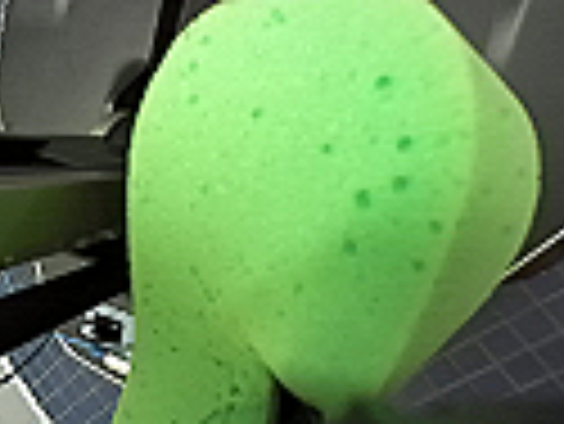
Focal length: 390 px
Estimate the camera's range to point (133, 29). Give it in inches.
16.8 in

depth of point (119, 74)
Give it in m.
0.432 m

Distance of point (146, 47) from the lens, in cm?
42.7 cm

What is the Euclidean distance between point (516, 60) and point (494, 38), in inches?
1.1 in

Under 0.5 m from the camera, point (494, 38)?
yes

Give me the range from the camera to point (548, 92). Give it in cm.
35.0 cm

